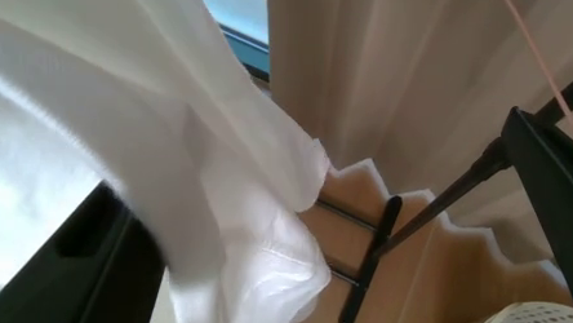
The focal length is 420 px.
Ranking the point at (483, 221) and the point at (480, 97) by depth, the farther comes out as the point at (483, 221).
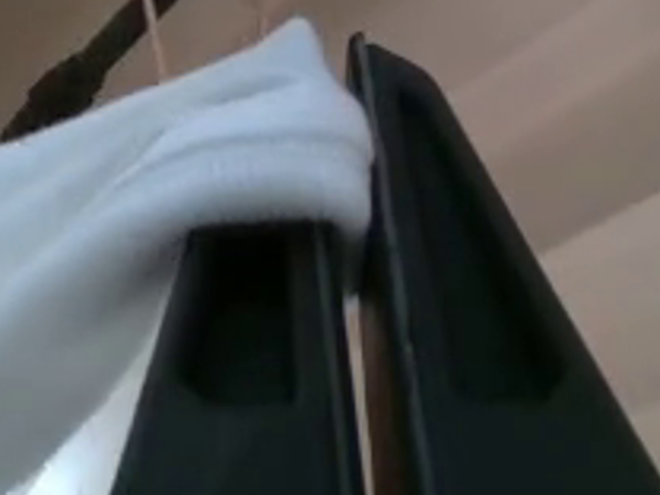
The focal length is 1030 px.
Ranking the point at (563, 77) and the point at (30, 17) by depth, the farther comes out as the point at (30, 17).
